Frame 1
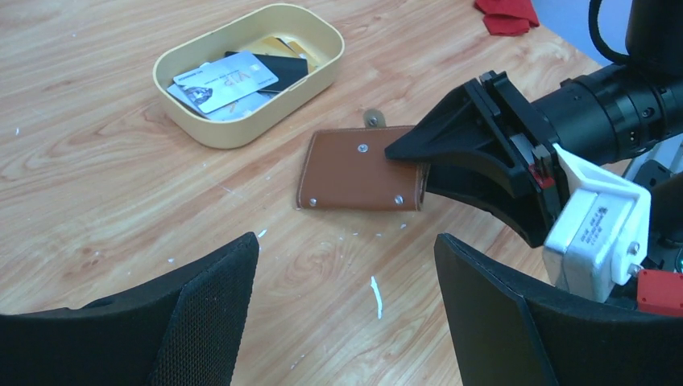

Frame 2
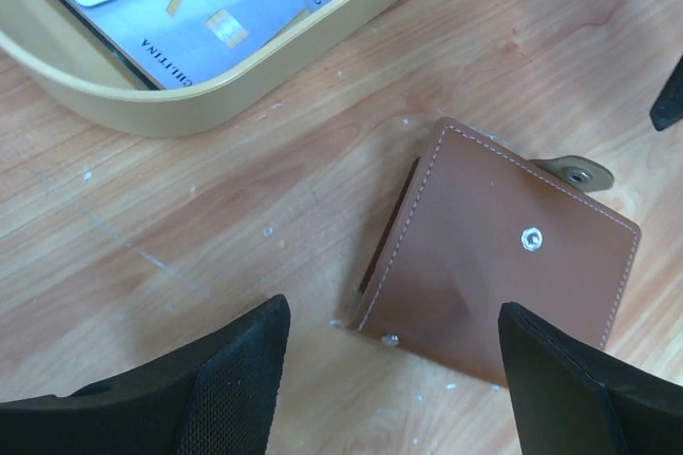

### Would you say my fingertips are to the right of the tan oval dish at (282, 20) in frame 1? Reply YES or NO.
YES

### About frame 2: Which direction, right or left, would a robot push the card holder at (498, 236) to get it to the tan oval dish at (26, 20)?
left

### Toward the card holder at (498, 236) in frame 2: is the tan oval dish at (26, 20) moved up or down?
down

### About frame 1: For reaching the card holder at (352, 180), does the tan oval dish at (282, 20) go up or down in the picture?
down

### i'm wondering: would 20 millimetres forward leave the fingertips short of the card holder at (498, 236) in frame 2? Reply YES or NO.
YES

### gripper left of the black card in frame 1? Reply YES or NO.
NO

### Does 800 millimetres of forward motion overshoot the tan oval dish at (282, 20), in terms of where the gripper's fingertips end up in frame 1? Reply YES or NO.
YES

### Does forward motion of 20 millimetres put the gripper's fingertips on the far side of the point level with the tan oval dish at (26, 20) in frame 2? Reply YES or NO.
NO

